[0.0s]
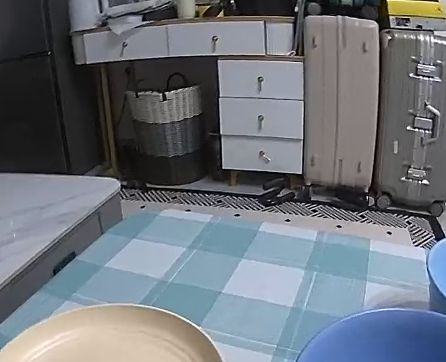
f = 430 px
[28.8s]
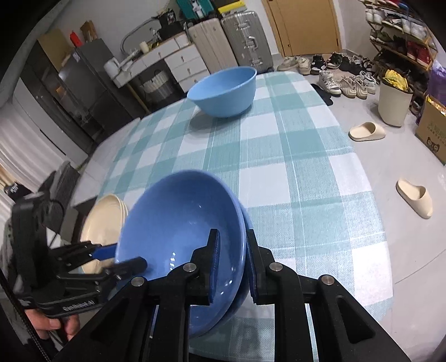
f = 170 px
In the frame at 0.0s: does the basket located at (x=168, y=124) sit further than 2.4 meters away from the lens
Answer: No.
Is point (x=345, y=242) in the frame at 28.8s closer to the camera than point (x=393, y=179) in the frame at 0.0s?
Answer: Yes.
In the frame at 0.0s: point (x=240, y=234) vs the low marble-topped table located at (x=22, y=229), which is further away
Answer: low marble-topped table located at (x=22, y=229)
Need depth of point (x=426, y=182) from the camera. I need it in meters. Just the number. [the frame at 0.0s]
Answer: 1.60
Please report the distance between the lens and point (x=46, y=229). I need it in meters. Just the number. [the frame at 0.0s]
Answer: 0.76
